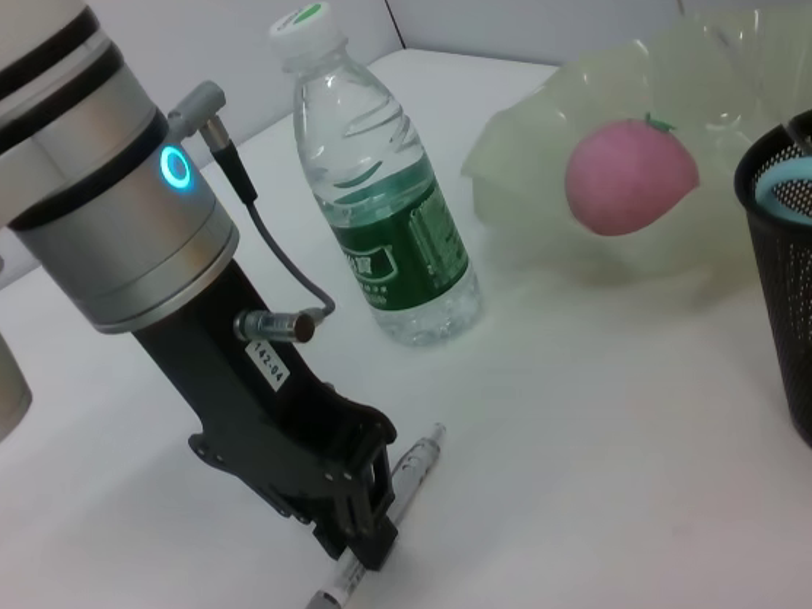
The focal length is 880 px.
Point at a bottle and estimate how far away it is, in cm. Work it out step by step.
Location: (363, 158)
Opposite edges: (299, 9), (441, 340)
Span in pixels = sqrt((441 - 299)^2 + (340 - 9)^2) = 360 px
True span ≈ 18.2 cm
Depth = focal length * true span / span in pixels = 880 * 18.2 / 360 = 44.5 cm
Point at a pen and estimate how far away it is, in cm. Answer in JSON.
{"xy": [350, 577], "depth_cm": 35.4}
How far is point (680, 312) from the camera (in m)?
0.415
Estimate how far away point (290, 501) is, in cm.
34.0
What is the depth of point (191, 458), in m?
0.479
